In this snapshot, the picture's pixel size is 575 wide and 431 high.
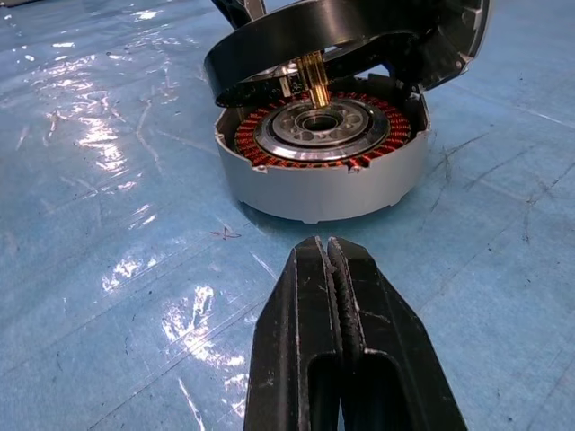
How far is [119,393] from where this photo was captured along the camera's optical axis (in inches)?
4.12

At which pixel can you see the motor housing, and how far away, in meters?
(314,193), 0.130 meters

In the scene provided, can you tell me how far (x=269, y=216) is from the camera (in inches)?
6.14

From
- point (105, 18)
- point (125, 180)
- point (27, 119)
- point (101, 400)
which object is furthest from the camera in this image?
point (105, 18)

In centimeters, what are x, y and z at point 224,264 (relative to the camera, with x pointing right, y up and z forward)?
(-2.3, -1.8, 13.7)

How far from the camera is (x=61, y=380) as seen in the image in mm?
110

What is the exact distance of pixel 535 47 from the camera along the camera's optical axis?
0.834ft

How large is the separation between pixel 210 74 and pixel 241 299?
83mm

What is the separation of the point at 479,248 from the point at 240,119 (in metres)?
0.117

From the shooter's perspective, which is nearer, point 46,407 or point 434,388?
point 434,388

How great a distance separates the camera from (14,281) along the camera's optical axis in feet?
0.467

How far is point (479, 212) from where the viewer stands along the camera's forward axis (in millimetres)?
147

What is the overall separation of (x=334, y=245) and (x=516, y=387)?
6.5cm

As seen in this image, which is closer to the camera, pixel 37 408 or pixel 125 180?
pixel 37 408

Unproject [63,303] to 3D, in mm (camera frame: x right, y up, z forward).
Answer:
(-82, -31, 131)

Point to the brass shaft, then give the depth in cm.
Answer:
(314, 76), 14.5 cm

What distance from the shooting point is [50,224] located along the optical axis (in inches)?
6.54

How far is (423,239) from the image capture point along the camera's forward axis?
139 millimetres

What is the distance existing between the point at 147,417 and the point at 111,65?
334mm
